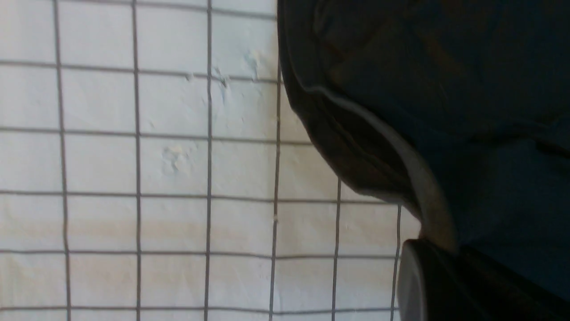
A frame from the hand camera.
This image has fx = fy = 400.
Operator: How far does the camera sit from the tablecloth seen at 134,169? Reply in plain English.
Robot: The depth of the tablecloth seen at 134,169 is 11.0 inches.
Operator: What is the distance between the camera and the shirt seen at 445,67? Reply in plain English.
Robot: From the lens, the shirt seen at 445,67 is about 11.1 inches away.
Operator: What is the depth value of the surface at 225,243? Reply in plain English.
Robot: The estimated depth of the surface at 225,243 from the camera is 11.6 inches.
